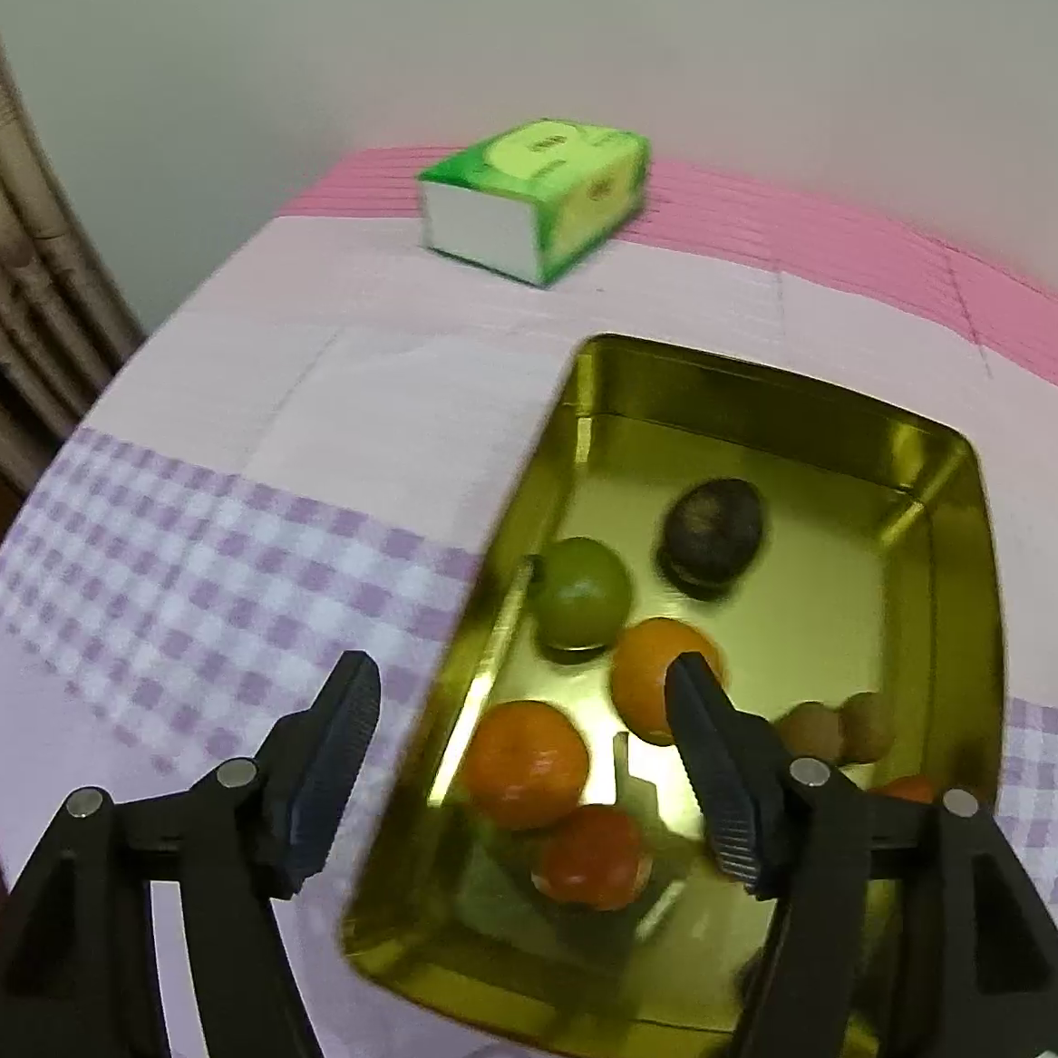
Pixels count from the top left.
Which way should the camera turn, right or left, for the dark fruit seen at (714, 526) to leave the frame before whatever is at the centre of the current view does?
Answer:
Left.
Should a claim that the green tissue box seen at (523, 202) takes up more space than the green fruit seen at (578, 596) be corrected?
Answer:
No.
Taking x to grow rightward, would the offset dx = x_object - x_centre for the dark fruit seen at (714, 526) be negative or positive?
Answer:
Positive.
